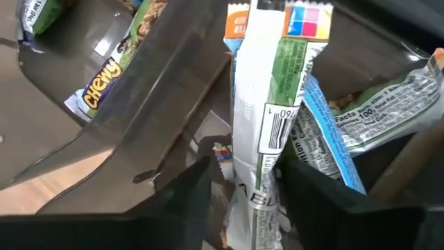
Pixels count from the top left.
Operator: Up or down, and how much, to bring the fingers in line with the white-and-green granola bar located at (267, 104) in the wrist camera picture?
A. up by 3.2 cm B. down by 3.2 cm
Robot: A
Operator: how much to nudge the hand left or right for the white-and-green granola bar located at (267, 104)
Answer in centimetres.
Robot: right by 0.6 cm
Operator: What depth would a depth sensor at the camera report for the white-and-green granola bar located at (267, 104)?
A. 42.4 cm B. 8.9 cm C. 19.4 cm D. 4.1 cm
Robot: B
